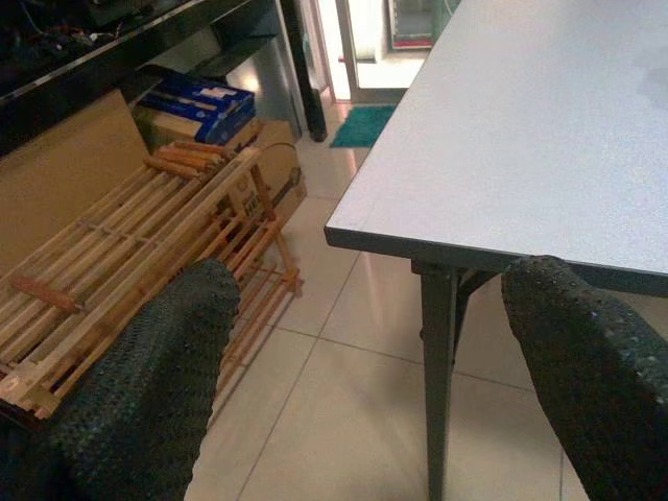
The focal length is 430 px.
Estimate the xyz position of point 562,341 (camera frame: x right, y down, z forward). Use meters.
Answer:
(0.042, 0.017, 0.076)

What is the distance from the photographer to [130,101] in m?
1.036

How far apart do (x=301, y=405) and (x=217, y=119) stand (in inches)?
28.19

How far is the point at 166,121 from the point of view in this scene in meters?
1.037

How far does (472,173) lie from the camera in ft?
0.964

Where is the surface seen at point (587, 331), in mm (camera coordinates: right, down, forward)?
(42, 14, 70)

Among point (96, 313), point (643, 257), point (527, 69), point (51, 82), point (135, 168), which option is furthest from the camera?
point (135, 168)

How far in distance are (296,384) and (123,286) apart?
0.485 m

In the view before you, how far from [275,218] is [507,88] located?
0.697 metres

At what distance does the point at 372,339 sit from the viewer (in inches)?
40.48

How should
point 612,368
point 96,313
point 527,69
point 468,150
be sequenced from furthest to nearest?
point 96,313 > point 527,69 > point 468,150 > point 612,368

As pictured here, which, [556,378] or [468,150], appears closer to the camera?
[556,378]

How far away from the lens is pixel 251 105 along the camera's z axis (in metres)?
1.167

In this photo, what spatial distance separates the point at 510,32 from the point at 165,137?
83.8 cm

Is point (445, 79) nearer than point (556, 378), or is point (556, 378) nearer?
point (556, 378)

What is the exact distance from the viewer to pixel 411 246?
261 millimetres

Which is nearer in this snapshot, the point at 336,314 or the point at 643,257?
the point at 643,257

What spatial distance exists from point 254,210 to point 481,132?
0.816 m

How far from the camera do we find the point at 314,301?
1161mm

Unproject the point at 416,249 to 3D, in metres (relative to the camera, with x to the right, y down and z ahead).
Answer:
(0.051, 0.002, 0.260)

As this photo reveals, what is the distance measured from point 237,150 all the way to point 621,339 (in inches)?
45.99

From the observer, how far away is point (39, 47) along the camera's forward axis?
0.794 metres

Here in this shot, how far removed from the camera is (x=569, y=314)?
7.5 cm
